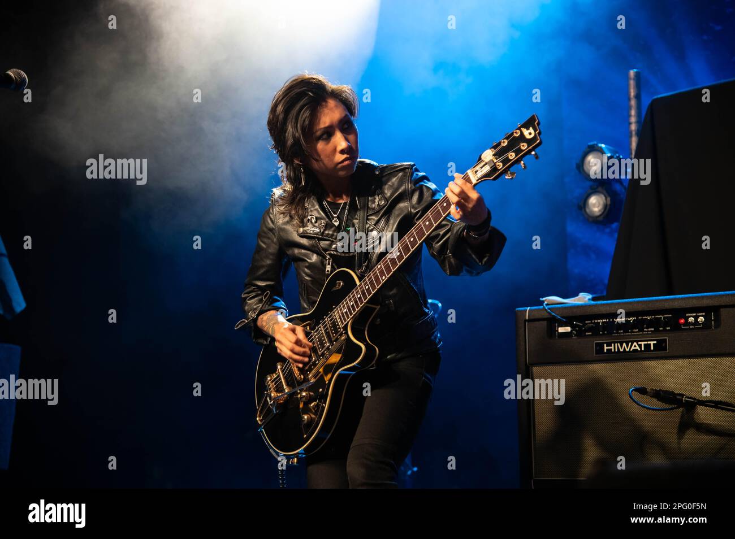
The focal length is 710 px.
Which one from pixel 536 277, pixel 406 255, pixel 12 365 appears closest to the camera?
pixel 406 255

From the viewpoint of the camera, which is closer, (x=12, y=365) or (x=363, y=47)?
(x=12, y=365)

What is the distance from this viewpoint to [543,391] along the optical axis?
257cm

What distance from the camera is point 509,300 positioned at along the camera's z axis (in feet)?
15.5

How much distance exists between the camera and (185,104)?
4879 mm

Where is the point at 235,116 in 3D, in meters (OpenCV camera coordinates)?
(-0.91, -1.06, 4.93)

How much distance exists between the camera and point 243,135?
194 inches

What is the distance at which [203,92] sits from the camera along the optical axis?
4.88 metres

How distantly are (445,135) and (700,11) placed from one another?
1692 mm

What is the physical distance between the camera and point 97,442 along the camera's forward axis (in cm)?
465

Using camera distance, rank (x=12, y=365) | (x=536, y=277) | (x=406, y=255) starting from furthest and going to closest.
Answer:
(x=536, y=277) > (x=12, y=365) > (x=406, y=255)

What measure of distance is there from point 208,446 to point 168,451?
0.26m

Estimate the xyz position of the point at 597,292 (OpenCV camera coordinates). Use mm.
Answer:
(1438, 146, 4449)

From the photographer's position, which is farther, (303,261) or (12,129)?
(12,129)

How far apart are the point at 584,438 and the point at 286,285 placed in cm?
281

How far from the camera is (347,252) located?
2686 mm

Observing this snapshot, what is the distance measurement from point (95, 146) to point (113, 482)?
7.27 feet

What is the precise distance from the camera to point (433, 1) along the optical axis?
15.9ft

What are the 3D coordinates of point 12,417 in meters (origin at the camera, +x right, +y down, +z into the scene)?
(-1.95, 0.81, 3.91)

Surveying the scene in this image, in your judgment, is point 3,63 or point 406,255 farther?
point 3,63

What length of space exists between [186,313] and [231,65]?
5.65 feet

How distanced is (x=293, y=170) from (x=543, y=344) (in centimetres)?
120

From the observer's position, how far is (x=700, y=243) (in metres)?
2.69
